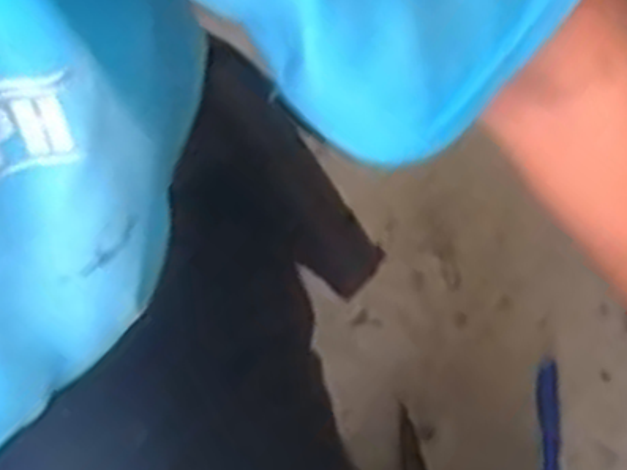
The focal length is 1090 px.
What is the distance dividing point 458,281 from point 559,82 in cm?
45.1

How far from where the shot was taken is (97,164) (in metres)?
0.310

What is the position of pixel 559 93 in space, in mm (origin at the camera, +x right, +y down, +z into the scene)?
(96, -56, 421)

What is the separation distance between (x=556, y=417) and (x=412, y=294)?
152mm

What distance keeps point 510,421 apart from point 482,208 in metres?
0.178

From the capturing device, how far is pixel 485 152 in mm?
883

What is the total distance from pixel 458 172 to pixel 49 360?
563mm

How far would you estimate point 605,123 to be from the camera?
42.1 cm

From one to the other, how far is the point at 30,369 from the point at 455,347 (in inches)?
20.02

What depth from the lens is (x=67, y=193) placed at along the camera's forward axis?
0.312m

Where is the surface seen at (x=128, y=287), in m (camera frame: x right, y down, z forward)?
(-0.056, 0.017, 0.366)

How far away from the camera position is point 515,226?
86.5 cm

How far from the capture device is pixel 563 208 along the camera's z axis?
1.526 feet

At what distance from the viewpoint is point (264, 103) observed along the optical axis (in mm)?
552

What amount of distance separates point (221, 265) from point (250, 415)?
7.5cm

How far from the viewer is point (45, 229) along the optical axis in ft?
1.048

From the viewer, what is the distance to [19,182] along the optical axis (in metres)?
0.303

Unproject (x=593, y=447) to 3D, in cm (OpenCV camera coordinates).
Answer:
(20.6, 15.8, 78.3)
